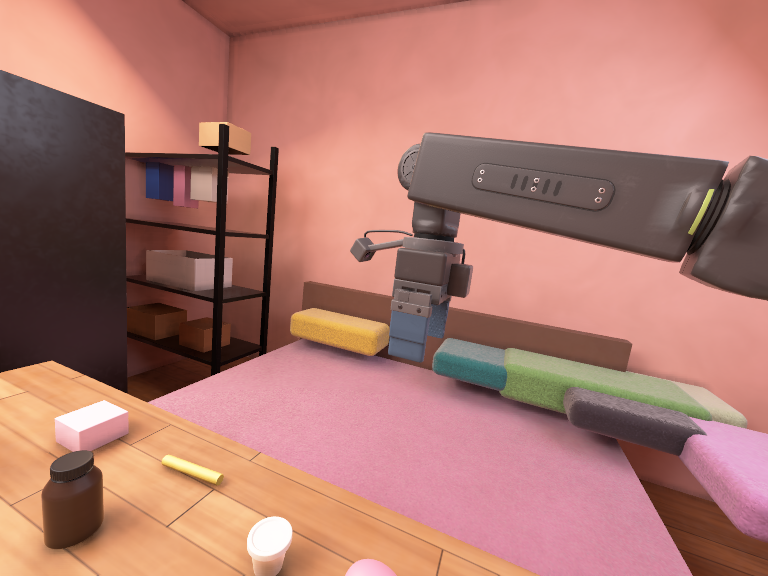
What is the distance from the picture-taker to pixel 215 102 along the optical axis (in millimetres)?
2512

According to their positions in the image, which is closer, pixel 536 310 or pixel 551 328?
pixel 551 328

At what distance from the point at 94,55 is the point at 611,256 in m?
3.096

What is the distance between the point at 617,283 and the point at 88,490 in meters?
2.152

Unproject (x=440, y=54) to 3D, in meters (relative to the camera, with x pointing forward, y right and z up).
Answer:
(1.961, 0.348, 1.440)

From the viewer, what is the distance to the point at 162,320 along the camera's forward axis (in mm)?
2099

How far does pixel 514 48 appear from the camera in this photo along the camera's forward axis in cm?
181.1

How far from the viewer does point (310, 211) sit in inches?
95.29

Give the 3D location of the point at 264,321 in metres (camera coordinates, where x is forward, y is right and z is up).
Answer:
(2.146, -0.806, -0.226)

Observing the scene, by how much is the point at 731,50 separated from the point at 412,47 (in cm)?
159.3

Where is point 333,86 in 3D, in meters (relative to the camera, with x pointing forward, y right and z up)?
(2.246, -0.357, 1.423)

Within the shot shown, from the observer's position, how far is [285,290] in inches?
101.72

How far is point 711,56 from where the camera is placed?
4.964 feet

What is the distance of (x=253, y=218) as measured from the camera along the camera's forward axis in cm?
263.0

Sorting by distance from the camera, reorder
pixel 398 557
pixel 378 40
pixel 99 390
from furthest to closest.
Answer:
pixel 378 40
pixel 99 390
pixel 398 557

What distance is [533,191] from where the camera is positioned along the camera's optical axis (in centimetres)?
24.4

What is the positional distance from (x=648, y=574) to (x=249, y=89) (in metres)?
3.351

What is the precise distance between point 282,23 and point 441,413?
2.796m

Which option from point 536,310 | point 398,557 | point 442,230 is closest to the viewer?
point 442,230

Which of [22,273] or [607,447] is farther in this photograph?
[607,447]

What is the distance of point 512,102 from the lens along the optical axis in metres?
1.842

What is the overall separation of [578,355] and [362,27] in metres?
2.438

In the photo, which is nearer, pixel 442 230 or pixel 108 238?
pixel 442 230
